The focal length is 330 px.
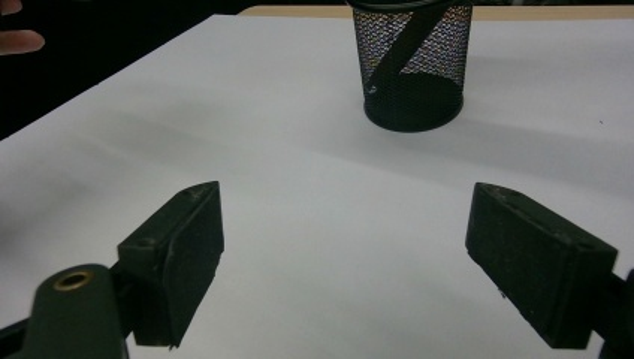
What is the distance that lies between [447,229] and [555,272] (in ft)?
0.431

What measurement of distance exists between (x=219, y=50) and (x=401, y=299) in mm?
425

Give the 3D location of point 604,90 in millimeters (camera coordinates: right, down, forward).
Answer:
(221, -67, 247)

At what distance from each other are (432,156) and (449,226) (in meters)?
0.062

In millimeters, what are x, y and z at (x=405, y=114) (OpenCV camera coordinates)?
(69, -49, 250)

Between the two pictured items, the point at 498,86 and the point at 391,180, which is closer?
the point at 391,180

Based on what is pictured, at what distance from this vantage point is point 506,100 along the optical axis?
262 millimetres

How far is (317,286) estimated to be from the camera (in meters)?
0.186

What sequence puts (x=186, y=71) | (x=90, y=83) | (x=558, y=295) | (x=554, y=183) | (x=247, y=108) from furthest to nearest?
(x=90, y=83), (x=186, y=71), (x=247, y=108), (x=554, y=183), (x=558, y=295)

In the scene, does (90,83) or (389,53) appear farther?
(90,83)

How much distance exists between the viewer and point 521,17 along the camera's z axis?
39.4cm

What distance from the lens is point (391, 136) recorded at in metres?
0.261

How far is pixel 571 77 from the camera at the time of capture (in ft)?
0.871

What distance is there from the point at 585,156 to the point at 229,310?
24.3cm

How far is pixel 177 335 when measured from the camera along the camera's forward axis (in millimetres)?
69

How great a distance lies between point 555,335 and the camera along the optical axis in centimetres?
6.8

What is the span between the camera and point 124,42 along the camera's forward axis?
3.851 feet

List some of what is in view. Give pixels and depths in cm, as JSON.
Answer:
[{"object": "cup", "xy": [411, 66], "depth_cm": 22.1}, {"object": "comb handle", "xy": [399, 48], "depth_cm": 21.3}]
